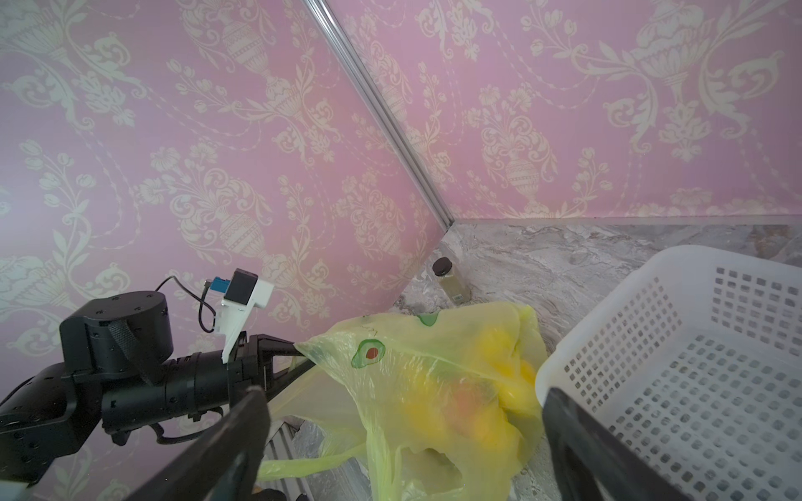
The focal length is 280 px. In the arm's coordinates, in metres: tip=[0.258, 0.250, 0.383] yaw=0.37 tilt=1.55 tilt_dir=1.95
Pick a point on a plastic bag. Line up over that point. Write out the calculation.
Plastic bag: at (433, 369)
Spot straight below the gripper: below the image
Gap right in the image: about -0.076 m
Gap up in the image: about 0.178 m
Image right, in the arm's axes = (cos(yaw), sin(yaw)) = (cos(0.37), sin(0.37)) = (0.932, 0.362)
Image up, in the arm's axes = (-sin(yaw), cos(yaw)) = (-0.362, 0.932)
Move = gap right * image right + gap up * image up = -0.076 * (0.932, 0.362) + 0.178 * (-0.362, 0.932) = (-0.135, 0.138) m
Goal = tip + move = (0.258, 0.250) + (-0.135, 0.138) = (0.123, 0.388) m
Length of the move = sqrt((-0.135)^2 + 0.138^2) = 0.193 m
Lined up to begin with (within 0.02 m)? 0.193 >= 0.02, so no
